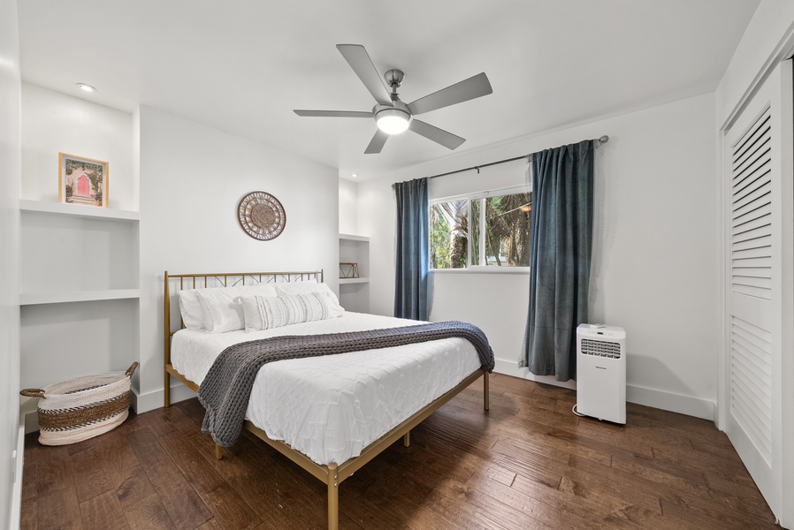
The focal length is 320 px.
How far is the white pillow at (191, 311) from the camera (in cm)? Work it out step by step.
Endpoints: (187, 289), (196, 329)
Real span ≈ 36.2 cm
Span in pixels = √((196 − 187)² + (329 − 289)²) = 41 px
Distance = focal length × real span ÷ span in pixels = 320 × 36.2 ÷ 41 = 282.5 cm
